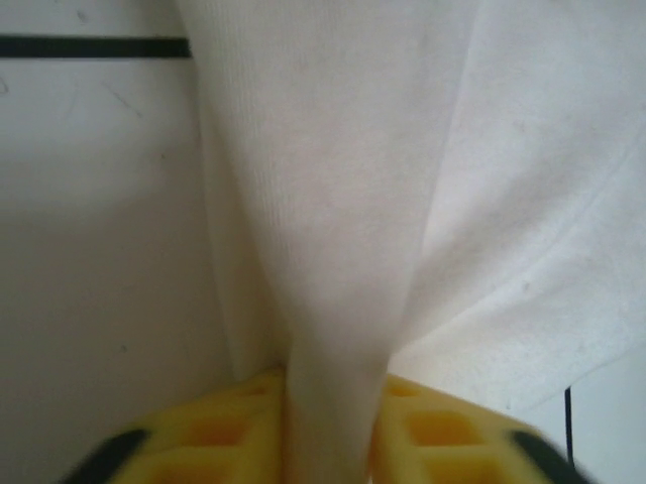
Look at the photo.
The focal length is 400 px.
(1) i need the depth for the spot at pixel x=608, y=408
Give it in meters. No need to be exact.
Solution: I'd estimate 0.16 m.
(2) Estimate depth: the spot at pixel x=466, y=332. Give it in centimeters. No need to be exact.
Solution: 12 cm or so.
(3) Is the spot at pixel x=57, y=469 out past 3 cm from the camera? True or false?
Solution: True
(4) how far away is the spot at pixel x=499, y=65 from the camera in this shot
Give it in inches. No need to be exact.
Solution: I'd say 5 in.
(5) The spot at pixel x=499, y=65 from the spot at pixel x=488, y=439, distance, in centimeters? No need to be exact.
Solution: Straight line: 11 cm.
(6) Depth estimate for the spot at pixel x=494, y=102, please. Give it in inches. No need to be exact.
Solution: 5 in, roughly.
